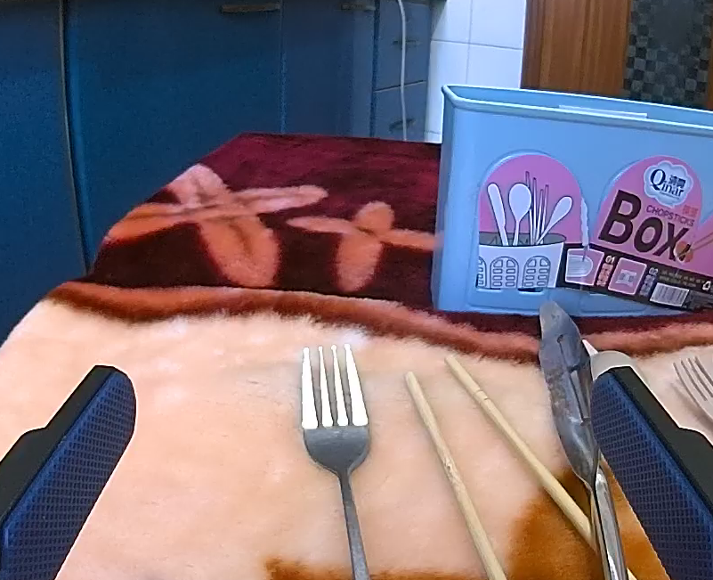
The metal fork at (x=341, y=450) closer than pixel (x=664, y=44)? yep
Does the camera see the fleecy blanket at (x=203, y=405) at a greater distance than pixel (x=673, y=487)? yep
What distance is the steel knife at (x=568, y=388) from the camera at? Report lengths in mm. roughly 207 mm
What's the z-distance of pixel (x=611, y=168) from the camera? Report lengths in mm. roughly 235 mm
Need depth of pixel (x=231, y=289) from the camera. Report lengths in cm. roughly 28 cm
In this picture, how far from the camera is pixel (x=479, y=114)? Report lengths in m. roughly 0.23 m
